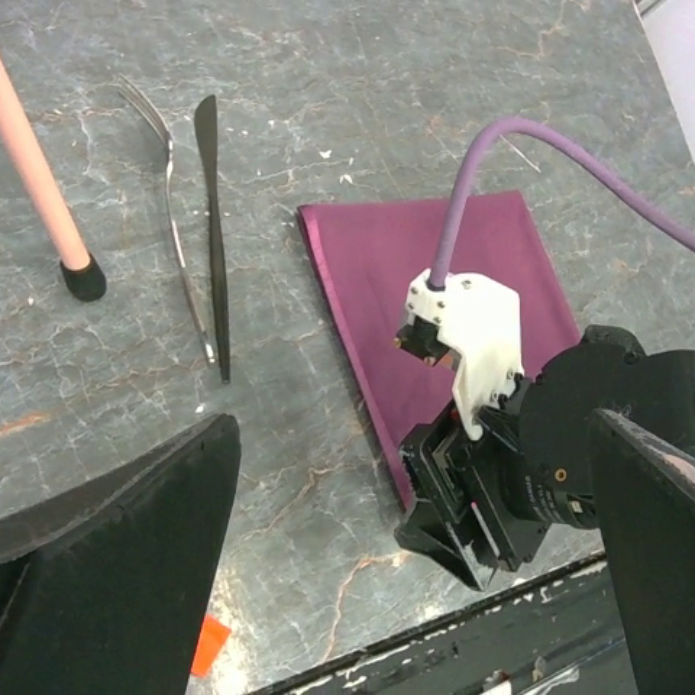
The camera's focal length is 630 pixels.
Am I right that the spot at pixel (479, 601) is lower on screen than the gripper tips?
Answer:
Yes.
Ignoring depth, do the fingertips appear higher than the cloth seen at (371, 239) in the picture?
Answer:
No.
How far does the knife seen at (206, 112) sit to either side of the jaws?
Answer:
Something like 14.4 cm to the left.
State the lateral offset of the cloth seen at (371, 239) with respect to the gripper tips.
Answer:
For the cloth seen at (371, 239): 3.2 cm to the left.
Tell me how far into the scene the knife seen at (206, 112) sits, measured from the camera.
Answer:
It's about 43.6 cm away.
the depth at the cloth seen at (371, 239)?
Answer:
Approximately 48.5 cm.
